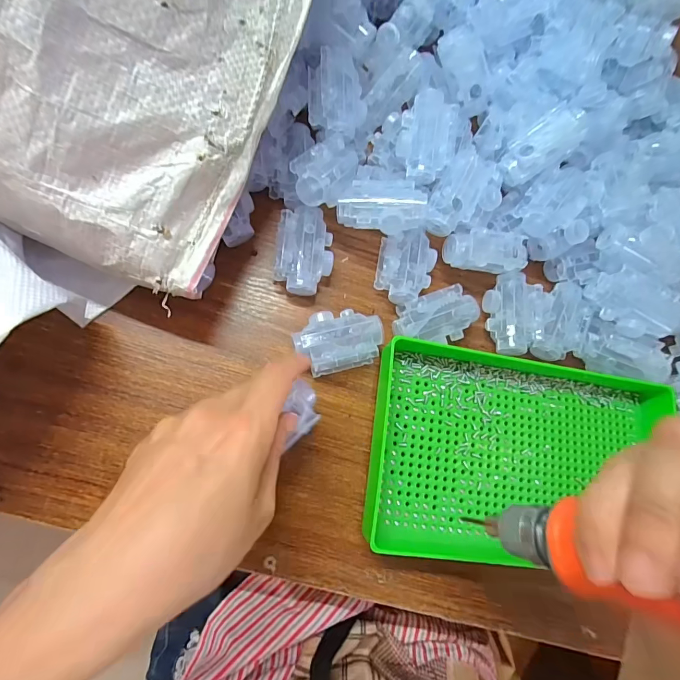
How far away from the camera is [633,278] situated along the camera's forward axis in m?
0.31

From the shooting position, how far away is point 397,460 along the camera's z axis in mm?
294

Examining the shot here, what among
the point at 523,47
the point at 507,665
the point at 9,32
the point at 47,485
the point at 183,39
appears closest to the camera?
the point at 9,32

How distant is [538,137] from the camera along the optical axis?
310 millimetres

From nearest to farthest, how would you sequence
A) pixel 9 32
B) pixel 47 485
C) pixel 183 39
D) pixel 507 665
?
pixel 9 32 < pixel 183 39 < pixel 47 485 < pixel 507 665

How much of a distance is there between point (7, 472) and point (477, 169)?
1.342 feet

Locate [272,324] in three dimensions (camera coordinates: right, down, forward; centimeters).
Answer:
(-5.5, -1.3, 31.3)

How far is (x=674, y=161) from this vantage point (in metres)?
0.35

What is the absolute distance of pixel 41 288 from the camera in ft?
0.73

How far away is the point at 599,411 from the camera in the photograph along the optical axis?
33.1 cm

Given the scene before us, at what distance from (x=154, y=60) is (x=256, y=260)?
0.15 metres

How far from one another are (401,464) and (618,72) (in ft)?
1.32

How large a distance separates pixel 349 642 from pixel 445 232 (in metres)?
0.36

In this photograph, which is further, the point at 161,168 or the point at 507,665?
the point at 507,665

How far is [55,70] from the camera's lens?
18.6 centimetres

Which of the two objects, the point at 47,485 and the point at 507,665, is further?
the point at 507,665

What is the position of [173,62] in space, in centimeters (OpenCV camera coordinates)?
(-9.2, -15.4, 21.3)

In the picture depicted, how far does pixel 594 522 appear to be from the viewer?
12.7 centimetres

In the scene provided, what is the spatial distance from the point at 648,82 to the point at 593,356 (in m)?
0.25

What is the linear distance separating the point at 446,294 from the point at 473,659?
335 mm

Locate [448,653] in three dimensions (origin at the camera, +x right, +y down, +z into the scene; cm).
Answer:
(9.8, 28.2, 34.7)

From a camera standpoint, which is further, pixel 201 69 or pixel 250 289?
pixel 250 289

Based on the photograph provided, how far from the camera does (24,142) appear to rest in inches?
7.76
